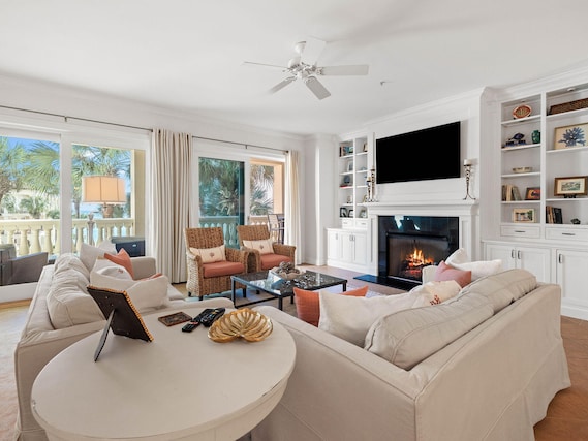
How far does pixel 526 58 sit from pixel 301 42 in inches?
90.9

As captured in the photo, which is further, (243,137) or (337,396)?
(243,137)

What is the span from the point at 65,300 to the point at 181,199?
3.49 metres

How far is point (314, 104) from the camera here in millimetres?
4497

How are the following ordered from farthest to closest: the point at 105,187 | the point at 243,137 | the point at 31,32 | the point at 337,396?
1. the point at 243,137
2. the point at 105,187
3. the point at 31,32
4. the point at 337,396

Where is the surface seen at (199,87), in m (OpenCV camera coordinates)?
(-1.15, -1.63, 3.84)

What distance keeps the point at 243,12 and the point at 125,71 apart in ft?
5.77

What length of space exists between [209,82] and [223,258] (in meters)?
2.24

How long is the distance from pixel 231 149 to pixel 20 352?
15.2ft

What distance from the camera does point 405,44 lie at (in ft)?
9.45

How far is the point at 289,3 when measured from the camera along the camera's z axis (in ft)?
7.49

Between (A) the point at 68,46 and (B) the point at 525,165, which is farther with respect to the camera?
(B) the point at 525,165

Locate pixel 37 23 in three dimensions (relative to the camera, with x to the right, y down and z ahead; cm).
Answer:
(-205, -157, 248)

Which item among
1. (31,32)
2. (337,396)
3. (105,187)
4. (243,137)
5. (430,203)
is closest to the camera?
(337,396)

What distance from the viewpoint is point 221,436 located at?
0.78 metres

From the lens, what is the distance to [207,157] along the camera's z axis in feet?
17.4

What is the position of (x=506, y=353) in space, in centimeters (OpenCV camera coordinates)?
(87, 54, 130)

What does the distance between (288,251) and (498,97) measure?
3461 millimetres

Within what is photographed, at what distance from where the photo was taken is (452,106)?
4.32 metres

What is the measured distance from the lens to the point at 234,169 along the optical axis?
5.63 metres

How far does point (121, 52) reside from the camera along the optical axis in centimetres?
296

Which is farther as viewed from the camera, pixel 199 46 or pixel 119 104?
pixel 119 104

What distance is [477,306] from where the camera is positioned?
53.4 inches
